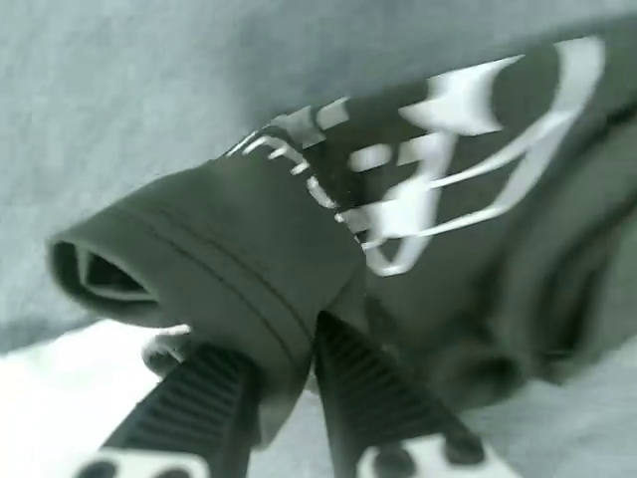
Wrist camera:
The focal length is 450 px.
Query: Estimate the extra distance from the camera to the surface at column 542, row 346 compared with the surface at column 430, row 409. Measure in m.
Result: Approximately 0.108 m.
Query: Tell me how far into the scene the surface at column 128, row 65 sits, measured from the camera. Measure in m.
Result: 0.186 m from the camera.
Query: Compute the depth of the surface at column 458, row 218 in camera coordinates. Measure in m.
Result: Around 0.185 m.
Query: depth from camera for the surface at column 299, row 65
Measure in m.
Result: It's roughly 0.184 m from the lens.
